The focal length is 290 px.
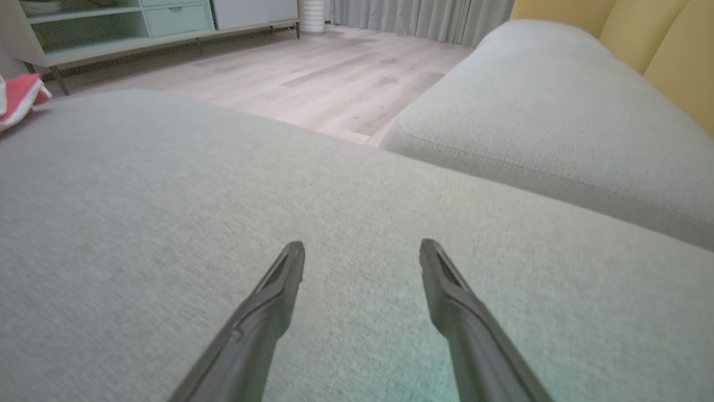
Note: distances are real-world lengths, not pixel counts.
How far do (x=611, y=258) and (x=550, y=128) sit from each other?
0.290 m

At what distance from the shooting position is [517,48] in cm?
90.6

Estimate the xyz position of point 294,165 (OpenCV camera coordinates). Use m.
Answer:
(-0.054, -0.030, 0.254)

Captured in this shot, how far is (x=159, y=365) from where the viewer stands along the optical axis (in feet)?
0.367

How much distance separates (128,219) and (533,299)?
24.7cm

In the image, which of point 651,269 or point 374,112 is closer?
point 651,269

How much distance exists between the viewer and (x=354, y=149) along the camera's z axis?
30.4 cm

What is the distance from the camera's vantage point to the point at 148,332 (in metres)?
0.123

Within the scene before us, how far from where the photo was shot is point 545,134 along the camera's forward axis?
1.329 feet

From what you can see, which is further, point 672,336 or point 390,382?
point 672,336

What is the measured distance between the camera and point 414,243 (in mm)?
176

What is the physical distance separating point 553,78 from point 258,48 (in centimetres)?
230.7

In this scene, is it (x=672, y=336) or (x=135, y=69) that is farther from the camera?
(x=135, y=69)

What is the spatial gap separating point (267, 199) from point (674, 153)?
54.1cm

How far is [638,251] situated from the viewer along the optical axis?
19.7 centimetres

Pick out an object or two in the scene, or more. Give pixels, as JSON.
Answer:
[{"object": "yellow backrest", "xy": [673, 44]}, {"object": "garment", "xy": [18, 97]}]

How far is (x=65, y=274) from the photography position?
146 millimetres

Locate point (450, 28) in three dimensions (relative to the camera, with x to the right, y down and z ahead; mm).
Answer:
(965, -1765, 3078)
